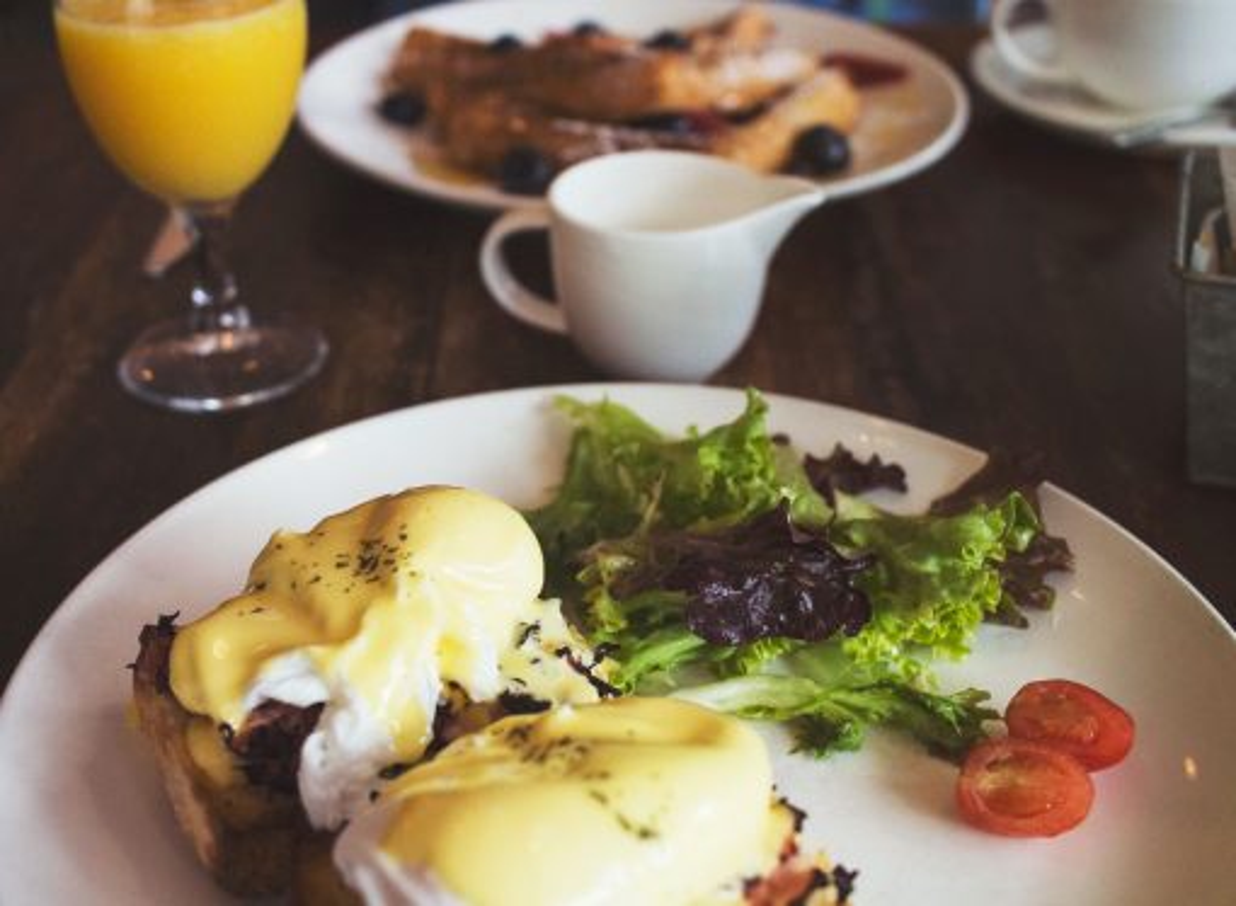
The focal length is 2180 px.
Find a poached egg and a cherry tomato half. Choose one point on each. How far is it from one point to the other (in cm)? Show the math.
Poached egg: at (384, 633), depth ≈ 45.5 cm
Cherry tomato half: at (1023, 788), depth ≈ 47.4 cm
Gap across the image ≈ 14.2 cm
Depth gap = 47.4 − 45.5 = 1.9 cm
Straight-line distance = √(gap across the image² + depth gap²) = √(14.2² + 1.9²) = 14.3 cm
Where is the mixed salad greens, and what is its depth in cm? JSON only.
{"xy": [786, 575], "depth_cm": 51.2}
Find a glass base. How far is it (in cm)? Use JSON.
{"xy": [221, 364], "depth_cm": 65.6}
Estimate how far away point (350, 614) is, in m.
0.46
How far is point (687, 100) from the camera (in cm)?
76.6
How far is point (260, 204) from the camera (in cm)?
75.8
